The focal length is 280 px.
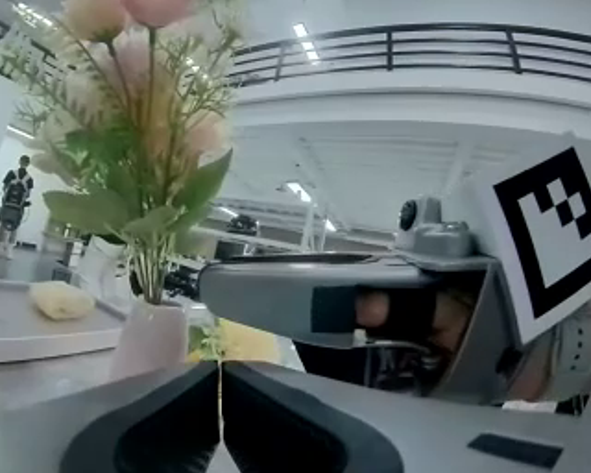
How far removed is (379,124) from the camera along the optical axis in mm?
2502

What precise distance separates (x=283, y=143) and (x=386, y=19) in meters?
1.895

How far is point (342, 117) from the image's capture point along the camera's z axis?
2511mm

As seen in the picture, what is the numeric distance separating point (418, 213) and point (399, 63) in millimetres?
3120

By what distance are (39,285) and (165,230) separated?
0.346 m

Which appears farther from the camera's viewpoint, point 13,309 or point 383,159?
point 383,159

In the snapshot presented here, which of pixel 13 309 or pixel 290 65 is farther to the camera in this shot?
pixel 290 65

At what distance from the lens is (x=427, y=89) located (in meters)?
2.210

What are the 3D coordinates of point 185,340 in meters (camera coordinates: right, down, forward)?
(-0.070, 0.071, 0.169)

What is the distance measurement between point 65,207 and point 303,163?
378.2 cm

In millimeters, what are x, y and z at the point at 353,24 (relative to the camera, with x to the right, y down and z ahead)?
(816, -2463, 2904)

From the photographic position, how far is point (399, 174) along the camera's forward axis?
356.7 cm

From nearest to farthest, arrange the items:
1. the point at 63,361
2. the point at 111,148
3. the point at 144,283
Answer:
the point at 111,148
the point at 144,283
the point at 63,361

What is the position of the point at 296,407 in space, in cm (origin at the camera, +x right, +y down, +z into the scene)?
(0.2, 4.8, 7.4)

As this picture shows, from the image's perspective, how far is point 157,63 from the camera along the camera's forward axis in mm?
115

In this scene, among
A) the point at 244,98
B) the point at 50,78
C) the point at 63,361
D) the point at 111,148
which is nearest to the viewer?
the point at 50,78

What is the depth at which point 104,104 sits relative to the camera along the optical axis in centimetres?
11.2

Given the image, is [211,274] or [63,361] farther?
[63,361]

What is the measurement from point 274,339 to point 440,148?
3.151 m

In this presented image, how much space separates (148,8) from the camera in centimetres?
8.4

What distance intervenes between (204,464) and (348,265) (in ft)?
0.318

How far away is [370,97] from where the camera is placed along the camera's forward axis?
2.435m

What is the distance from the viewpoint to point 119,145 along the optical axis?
124 millimetres
